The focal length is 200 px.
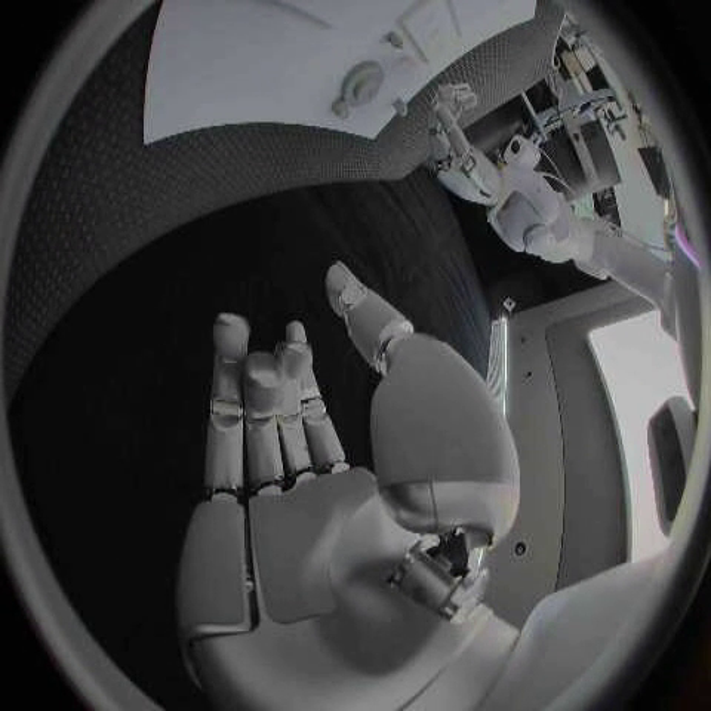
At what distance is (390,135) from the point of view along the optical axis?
338mm

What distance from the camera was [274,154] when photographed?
0.213m

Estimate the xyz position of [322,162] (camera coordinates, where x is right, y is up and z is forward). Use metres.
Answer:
(-0.053, 0.288, 0.302)

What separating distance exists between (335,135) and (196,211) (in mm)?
236

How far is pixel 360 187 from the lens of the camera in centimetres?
105.4

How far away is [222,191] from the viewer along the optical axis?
0.662 ft

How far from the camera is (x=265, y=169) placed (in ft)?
0.748

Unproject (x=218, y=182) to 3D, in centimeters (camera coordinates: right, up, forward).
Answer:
(-16.8, 17.5, 18.3)

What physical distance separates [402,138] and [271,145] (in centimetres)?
36.0

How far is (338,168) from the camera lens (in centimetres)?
35.5

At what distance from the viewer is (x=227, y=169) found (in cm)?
17.7

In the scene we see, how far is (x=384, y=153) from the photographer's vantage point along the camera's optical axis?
405 mm

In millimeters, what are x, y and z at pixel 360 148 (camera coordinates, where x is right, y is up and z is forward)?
(21, 347, 332)

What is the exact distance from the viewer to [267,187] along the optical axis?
26.5 centimetres
